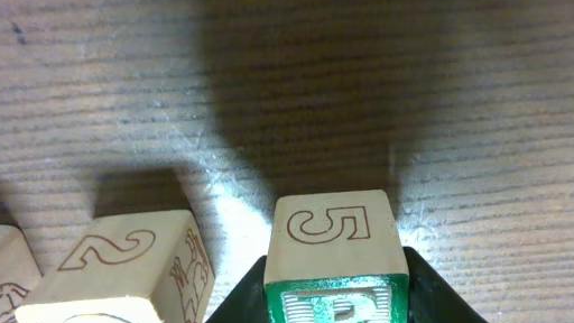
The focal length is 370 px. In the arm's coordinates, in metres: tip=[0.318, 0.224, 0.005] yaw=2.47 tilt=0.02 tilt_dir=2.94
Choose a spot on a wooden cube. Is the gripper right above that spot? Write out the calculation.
Wooden cube: pixel (335, 270)
Going straight down, the gripper lands at: (327, 284)
Error right in the image ~ 0.003 m
Error up in the image ~ 0.016 m
Image right, in the arm's axes = (cos(yaw), sin(yaw)) = (cos(2.47), sin(2.47)) = (-0.783, 0.622)
Image up, in the arm's axes = (-sin(yaw), cos(yaw)) = (-0.622, -0.783)
Move = error right * image right + error up * image up = 0.003 * (-0.783, 0.622) + 0.016 * (-0.622, -0.783) = (-0.012, -0.011) m
Goal = tip + move = (0.318, 0.224) + (-0.012, -0.011) = (0.306, 0.213) m
Distance to move = sqrt((-0.012)**2 + (-0.011)**2) = 0.016 m
Lined up (within 0.02 m)? 0.016 < 0.02, so yes
